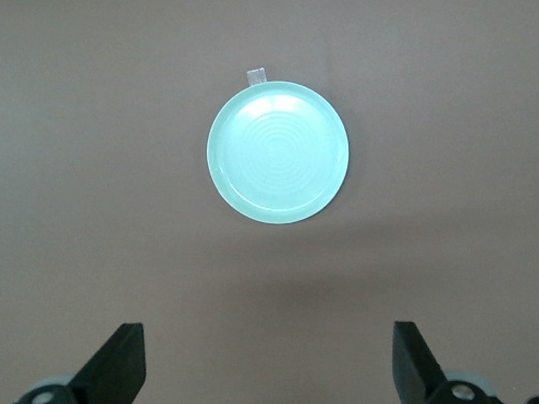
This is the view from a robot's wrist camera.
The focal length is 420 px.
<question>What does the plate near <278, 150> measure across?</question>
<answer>184 millimetres, roughly.</answer>
